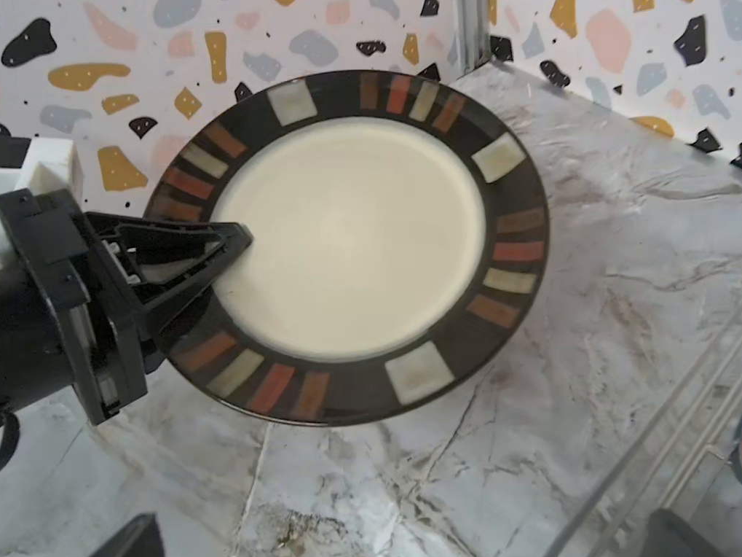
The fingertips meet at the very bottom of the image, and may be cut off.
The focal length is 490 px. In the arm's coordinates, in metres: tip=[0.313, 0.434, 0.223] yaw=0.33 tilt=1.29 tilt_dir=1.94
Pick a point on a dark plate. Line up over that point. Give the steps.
Dark plate: pixel (271, 384)
Where the gripper would land: below the picture
Offset right in the picture: about -0.073 m
Offset up in the picture: about 0.096 m
Picture right, in the arm's axes = (cos(yaw), sin(yaw)) = (cos(0.33), sin(0.33)) = (0.946, 0.324)
Picture up, in the arm's axes = (-sin(yaw), cos(yaw)) = (-0.324, 0.946)
Move = offset right * picture right + offset up * picture up = -0.073 * (0.946, 0.324) + 0.096 * (-0.324, 0.946) = (-0.100, 0.067) m
Goal = tip + move = (0.313, 0.434) + (-0.100, 0.067) = (0.213, 0.501) m
Distance to move = sqrt((-0.100)^2 + 0.067^2) = 0.120 m
Already lined up (within 0.02 m)? 0.120 >= 0.02, so no
